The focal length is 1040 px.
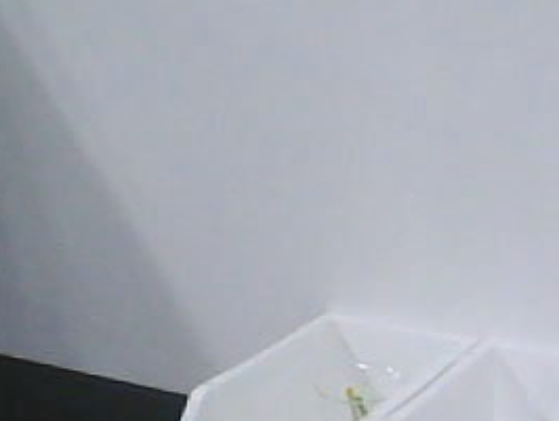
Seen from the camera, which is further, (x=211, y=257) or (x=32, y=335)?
(x=32, y=335)

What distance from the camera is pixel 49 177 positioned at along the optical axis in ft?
3.59

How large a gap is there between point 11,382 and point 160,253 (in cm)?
23.4

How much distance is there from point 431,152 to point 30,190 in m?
0.47

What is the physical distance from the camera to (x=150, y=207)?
40.47 inches

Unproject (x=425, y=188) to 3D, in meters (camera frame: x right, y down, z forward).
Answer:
(0.120, -0.018, 0.846)

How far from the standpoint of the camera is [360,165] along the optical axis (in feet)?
2.88

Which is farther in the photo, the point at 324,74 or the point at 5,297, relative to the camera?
the point at 5,297

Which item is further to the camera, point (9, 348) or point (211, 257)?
point (9, 348)

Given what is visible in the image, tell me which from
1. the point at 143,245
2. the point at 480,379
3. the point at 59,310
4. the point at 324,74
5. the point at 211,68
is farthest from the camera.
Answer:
the point at 59,310

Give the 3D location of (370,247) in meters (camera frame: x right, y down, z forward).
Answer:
(0.078, 0.032, 0.890)

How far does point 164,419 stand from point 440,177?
0.37m

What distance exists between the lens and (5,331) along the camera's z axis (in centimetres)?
119.8

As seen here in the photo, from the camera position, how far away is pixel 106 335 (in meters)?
1.11

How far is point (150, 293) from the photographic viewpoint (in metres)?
1.06

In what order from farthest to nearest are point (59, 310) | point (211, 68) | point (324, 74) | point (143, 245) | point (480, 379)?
point (59, 310) → point (143, 245) → point (211, 68) → point (324, 74) → point (480, 379)

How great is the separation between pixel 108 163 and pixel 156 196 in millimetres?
63

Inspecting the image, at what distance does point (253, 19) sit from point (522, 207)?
0.936 ft

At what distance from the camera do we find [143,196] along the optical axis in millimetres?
1029

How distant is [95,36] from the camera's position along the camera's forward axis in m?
1.01

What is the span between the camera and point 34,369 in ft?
3.80

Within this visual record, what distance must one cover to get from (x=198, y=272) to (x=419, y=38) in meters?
0.33

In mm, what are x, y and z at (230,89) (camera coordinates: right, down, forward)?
(-42, -106, 939)
